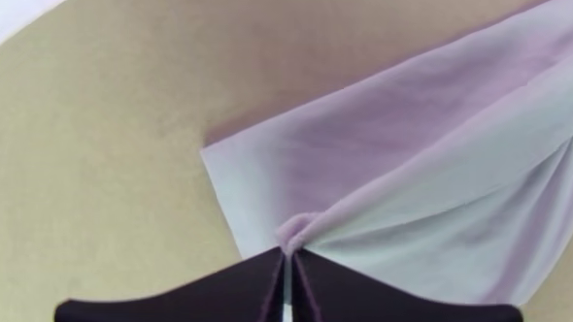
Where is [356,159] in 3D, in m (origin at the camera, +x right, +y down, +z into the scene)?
(0.042, -0.001, 0.198)

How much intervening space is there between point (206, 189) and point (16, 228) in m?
0.133

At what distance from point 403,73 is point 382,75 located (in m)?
0.015

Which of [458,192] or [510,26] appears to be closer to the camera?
[458,192]

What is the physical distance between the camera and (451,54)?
0.220 m

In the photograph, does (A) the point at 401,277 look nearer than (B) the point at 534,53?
Yes

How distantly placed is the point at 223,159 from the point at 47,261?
13.1cm

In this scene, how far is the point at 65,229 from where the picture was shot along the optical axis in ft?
0.549

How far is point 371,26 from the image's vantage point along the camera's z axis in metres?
0.221

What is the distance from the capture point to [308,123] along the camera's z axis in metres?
0.198

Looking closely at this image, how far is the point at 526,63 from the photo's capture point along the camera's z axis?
0.232 meters

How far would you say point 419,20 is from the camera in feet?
0.754

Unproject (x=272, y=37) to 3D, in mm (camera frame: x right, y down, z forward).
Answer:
(-9, -80, 208)

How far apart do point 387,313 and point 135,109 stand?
0.184 meters

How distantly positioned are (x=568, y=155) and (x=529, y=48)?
0.340ft

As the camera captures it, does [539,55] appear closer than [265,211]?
No

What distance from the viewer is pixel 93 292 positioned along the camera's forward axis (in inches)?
6.45

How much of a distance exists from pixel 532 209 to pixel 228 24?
0.259 m

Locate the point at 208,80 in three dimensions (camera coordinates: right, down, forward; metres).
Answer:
(-0.047, -0.049, 0.196)

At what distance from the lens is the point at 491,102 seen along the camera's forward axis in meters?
0.218

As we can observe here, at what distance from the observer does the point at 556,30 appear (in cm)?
24.9
